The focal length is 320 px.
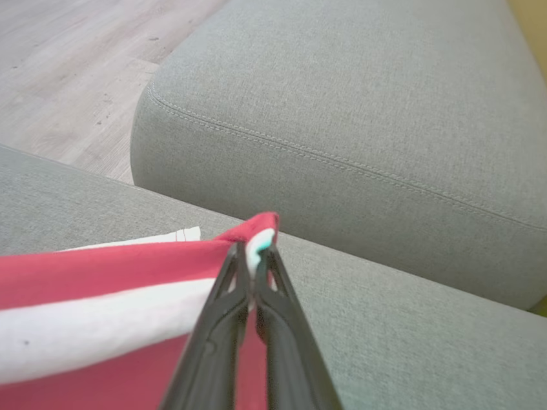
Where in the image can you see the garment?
[28, 290]

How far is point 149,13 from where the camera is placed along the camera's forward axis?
1.234 metres

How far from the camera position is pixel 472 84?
43.7 cm

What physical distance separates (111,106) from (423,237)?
2.784 ft

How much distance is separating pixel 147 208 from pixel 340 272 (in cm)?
14.7

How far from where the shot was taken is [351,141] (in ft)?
1.163

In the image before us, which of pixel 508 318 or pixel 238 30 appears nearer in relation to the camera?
pixel 508 318

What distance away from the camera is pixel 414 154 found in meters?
0.351

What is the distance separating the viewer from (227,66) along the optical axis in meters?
0.393

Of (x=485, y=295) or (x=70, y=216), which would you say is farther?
(x=485, y=295)

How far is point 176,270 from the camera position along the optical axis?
149 mm

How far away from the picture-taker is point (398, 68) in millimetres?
422

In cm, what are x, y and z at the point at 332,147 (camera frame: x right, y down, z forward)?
(6.3, -6.1, 35.4)

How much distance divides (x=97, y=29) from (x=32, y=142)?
604mm

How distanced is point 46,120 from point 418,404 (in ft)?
3.208

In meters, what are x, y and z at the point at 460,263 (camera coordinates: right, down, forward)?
(0.207, 0.065, 0.365)

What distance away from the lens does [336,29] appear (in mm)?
471
